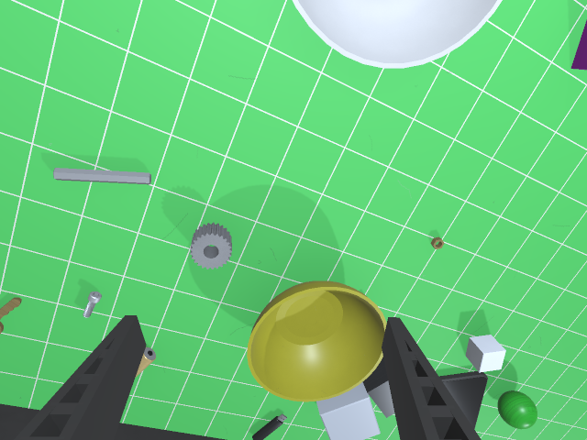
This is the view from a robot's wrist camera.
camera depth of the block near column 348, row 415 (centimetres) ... 35.0
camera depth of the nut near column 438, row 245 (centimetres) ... 34.5
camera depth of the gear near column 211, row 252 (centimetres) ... 30.2
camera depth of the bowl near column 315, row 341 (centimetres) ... 36.3
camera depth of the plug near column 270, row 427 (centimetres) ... 39.5
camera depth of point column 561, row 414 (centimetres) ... 48.1
